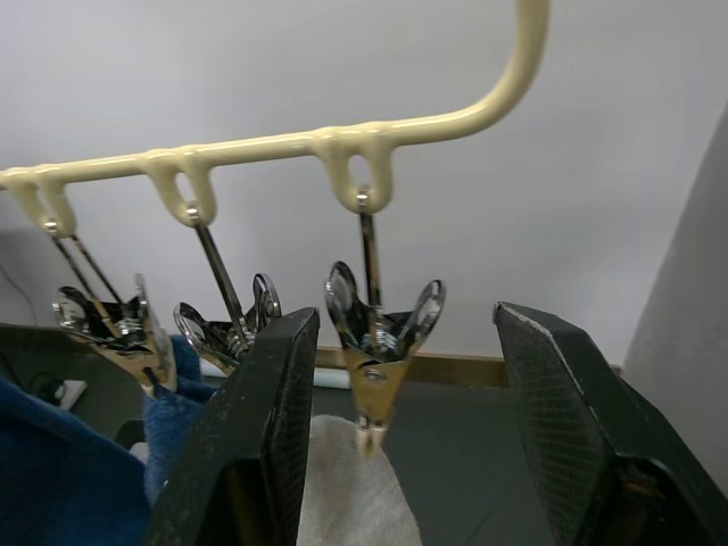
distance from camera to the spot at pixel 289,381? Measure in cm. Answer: about 7.4 centimeters
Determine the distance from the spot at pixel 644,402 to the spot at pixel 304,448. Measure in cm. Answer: about 5.7 centimeters
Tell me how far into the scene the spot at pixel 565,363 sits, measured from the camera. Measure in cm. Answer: about 7.3 centimeters
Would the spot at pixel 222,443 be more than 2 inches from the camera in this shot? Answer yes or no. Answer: yes
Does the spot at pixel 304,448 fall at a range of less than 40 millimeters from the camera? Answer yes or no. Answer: no
